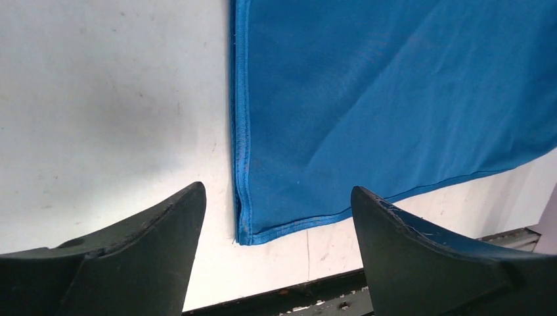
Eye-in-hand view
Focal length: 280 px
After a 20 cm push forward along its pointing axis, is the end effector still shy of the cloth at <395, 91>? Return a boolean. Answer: false
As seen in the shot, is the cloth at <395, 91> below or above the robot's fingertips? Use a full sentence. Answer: In the shot, the cloth at <395, 91> is above the robot's fingertips.
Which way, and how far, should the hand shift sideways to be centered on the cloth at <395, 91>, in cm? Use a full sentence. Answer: The side offset from the fingertips to the cloth at <395, 91> works out to 10.1 cm right.
